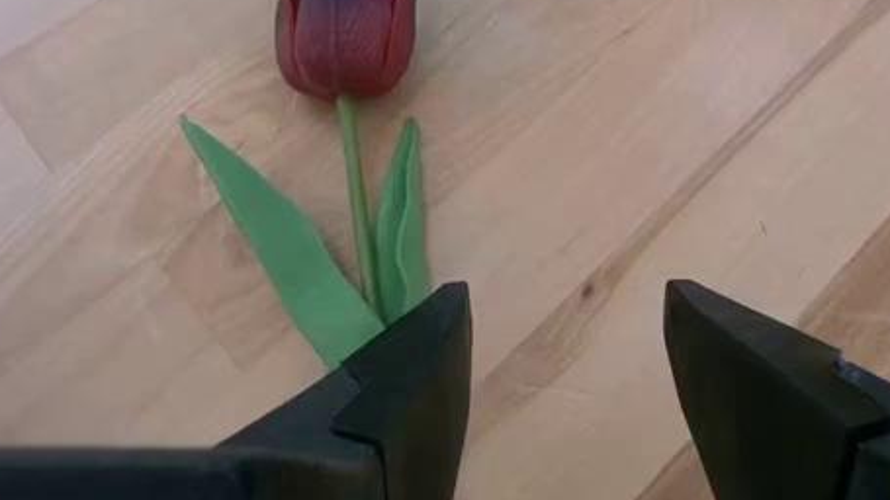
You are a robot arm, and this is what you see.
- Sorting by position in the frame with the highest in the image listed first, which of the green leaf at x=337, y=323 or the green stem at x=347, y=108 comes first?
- the green stem
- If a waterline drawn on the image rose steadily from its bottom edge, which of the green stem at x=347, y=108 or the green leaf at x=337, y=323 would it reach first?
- the green leaf
